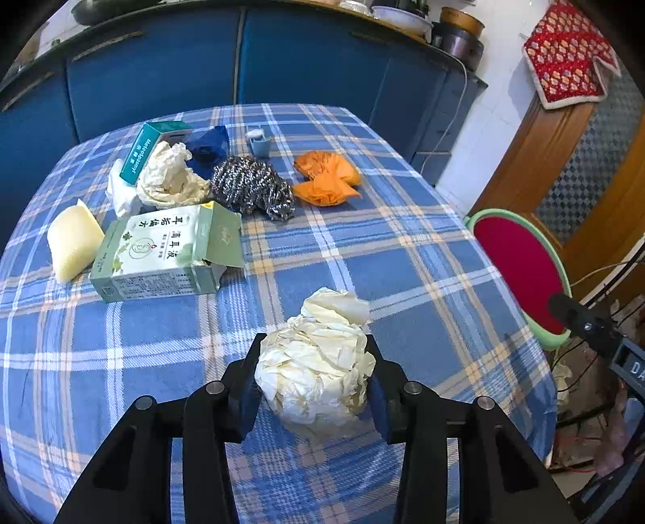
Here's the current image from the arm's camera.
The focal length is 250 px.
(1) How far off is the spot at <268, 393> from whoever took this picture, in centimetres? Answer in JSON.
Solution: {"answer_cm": 8.4}
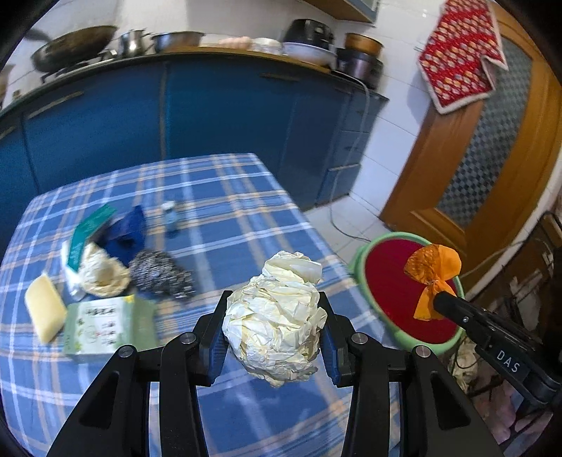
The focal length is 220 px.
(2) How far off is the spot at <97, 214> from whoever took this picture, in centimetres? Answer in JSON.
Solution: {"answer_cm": 18.1}
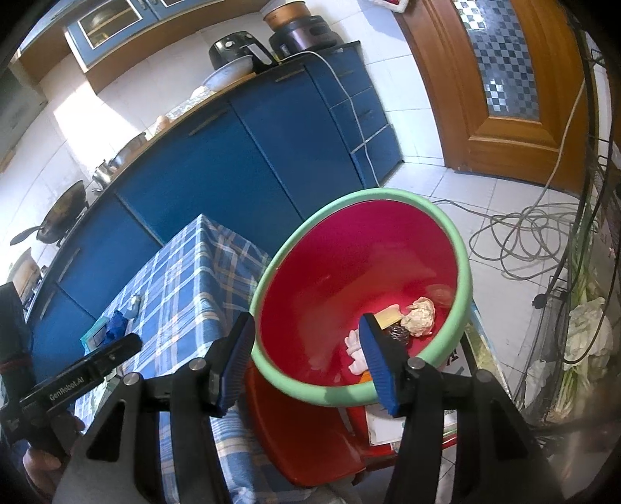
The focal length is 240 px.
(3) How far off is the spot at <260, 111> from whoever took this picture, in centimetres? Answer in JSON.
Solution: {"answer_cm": 72.8}
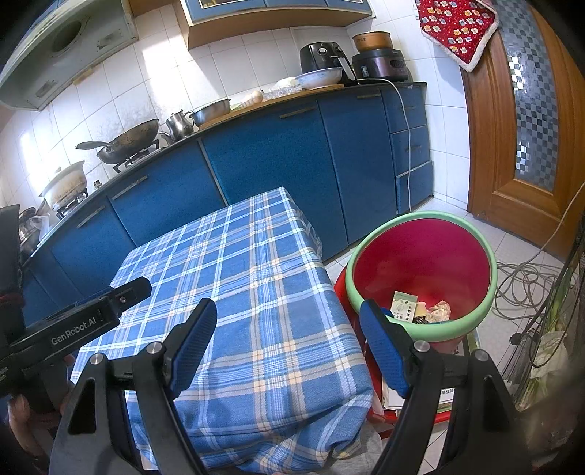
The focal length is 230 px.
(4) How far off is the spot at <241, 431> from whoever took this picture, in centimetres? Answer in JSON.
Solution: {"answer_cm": 15.8}
